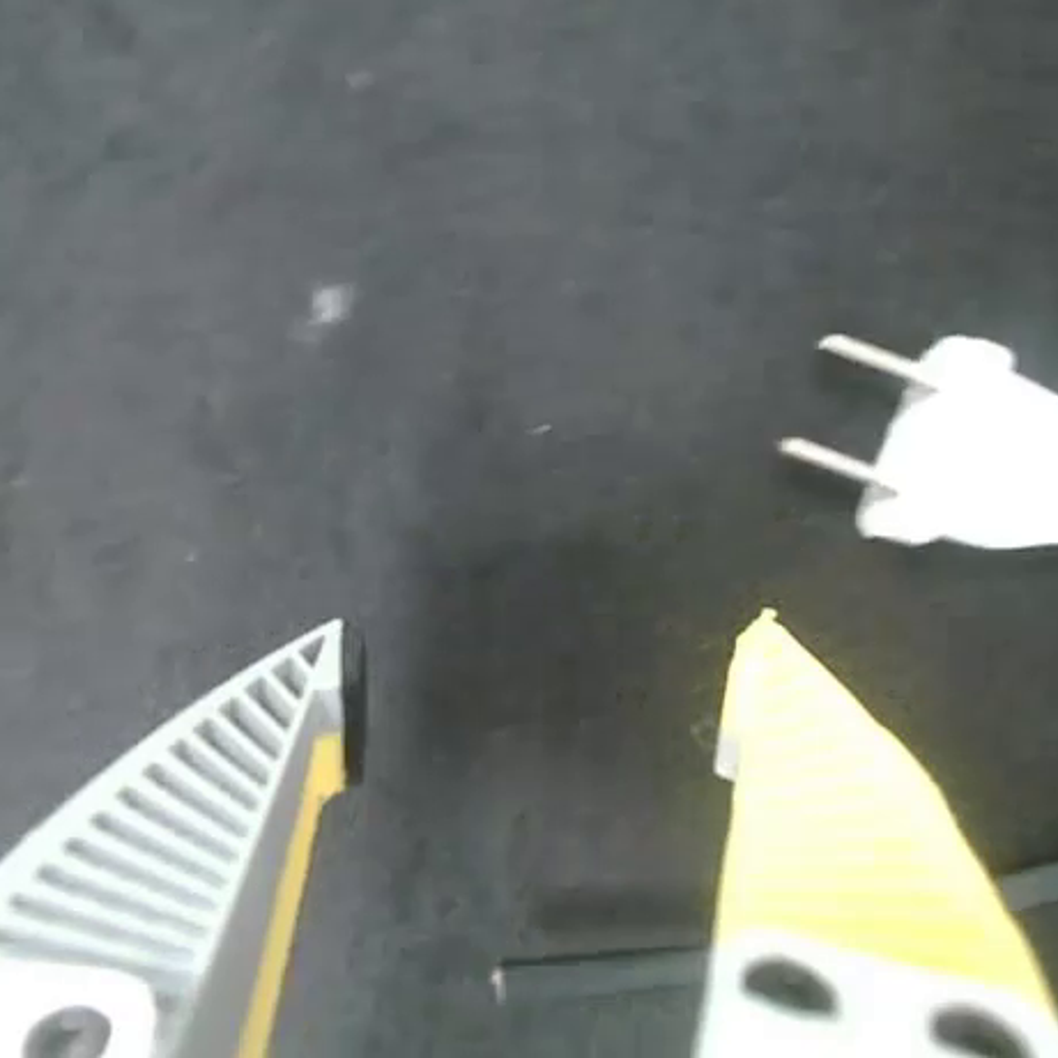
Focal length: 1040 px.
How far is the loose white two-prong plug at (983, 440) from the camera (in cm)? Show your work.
True span ≈ 2.3 cm
Edge pixels: (968, 546), (997, 343)
Span in the image = sqrt((997 - 968)^2 + (546 - 343)^2) = 205 px
Distance = focal length * true span / span in the image = 1040 * 2.3 / 205 = 11.7 cm
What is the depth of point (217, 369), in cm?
13.6
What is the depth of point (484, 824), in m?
0.14
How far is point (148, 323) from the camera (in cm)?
13.6
